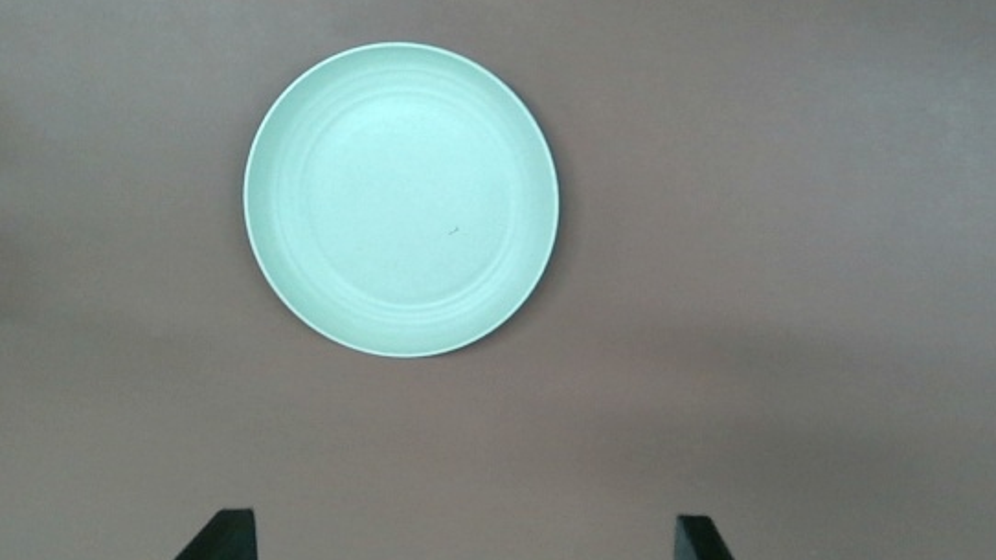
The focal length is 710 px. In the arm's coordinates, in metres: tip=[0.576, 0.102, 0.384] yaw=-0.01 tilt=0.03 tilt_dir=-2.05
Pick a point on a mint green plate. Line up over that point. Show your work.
Mint green plate: pixel (401, 193)
Spot straight below the gripper: (506, 280)
Gap right in the picture ≈ -0.078 m
Gap up in the picture ≈ 0.064 m
Picture right, in the arm's axes = (cos(yaw), sin(yaw)) = (cos(-0.01), sin(-0.01)) = (1.000, -0.010)
Picture up, in the arm's axes = (-sin(yaw), cos(yaw)) = (0.010, 1.000)
Move = gap right · picture right + gap up · picture up = -0.078 · (1.000, -0.010) + 0.064 · (0.010, 1.000) = (-0.077, 0.065) m
Target = tip + move = (0.576, 0.102) + (-0.077, 0.065) = (0.499, 0.167) m
Length of the move = √((-0.077)² + 0.065²) = 0.101 m
Lined up already (within 0.02 m)? 0.101 ≥ 0.02, so no
